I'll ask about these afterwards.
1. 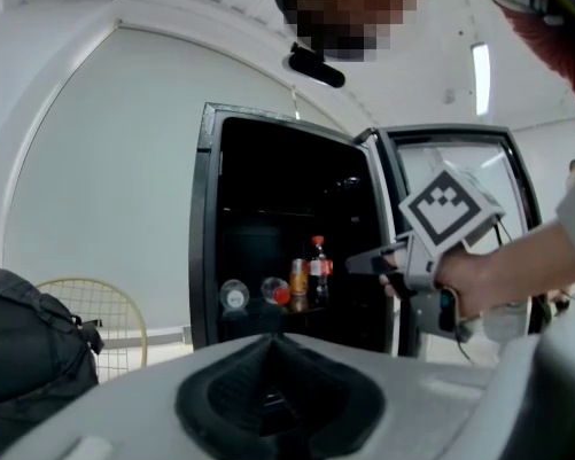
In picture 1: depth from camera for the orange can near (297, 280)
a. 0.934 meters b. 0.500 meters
b
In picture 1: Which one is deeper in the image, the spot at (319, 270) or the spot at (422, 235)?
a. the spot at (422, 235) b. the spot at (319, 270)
b
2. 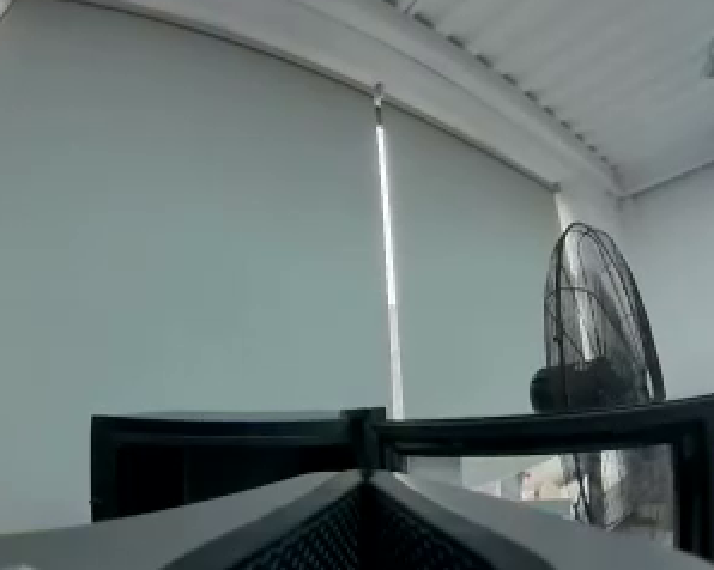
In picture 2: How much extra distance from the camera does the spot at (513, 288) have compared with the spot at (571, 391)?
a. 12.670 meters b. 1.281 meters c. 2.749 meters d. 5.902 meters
b
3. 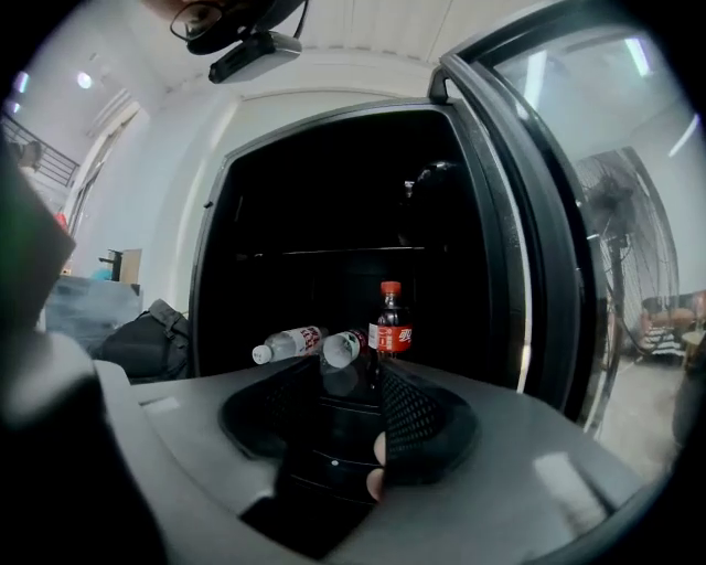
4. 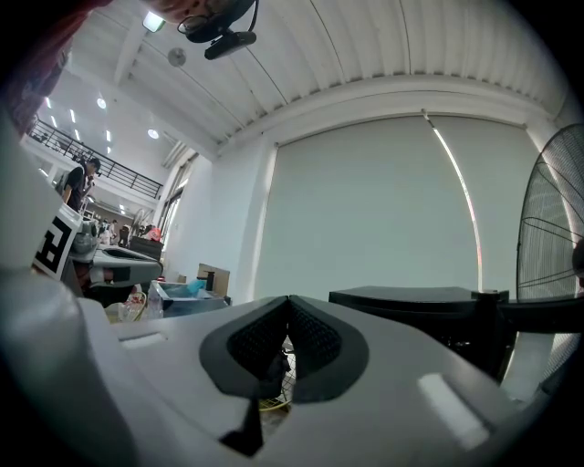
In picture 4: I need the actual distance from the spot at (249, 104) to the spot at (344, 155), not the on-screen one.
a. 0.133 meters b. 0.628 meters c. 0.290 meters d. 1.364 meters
d
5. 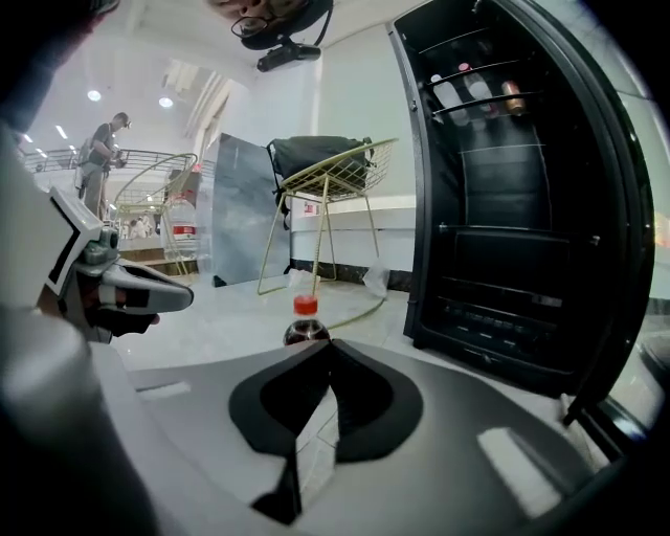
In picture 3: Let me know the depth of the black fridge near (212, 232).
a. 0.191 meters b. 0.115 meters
a
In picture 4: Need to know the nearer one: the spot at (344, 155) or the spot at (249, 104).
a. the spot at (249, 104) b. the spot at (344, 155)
b
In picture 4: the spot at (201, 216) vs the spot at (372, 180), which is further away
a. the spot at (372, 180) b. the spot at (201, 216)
b
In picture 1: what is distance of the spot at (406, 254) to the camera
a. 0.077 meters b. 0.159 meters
b
